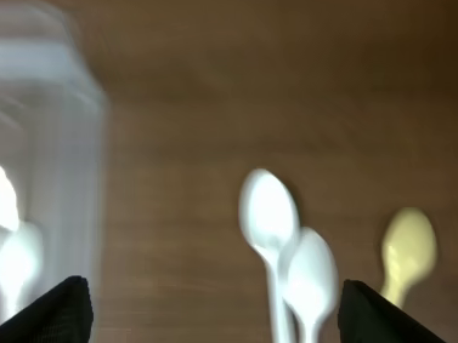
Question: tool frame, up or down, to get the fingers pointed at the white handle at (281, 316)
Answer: It's down in the gripper's frame.

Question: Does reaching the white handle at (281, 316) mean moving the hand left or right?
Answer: Should be right.

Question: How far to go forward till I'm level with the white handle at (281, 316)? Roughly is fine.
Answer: About 5 inches, forward only.

